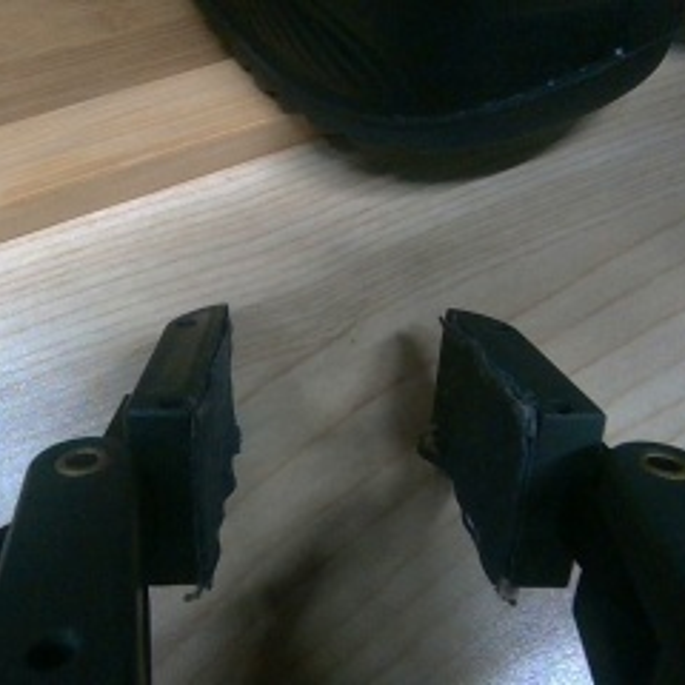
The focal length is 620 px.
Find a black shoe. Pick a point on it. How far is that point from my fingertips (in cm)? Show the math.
Where the fingertips would meet: at (336, 378), depth: about 11.2 cm
Black shoe: at (412, 75), depth: about 9.9 cm
Forward = object depth - fingertip depth = 9.9 - 11.2 = -1.3 cm
Right of the fingertips: about 1.1 cm
Down from the fingertips: about -4.9 cm
Straight-line distance = sqrt(forward^2 + right^2 + down^2) = sqrt((-1.3)^2 + 1.1^2 + (-4.9)^2) = 5.2 cm
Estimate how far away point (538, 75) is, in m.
0.10
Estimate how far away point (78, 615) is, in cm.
5.0
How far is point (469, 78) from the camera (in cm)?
9.7
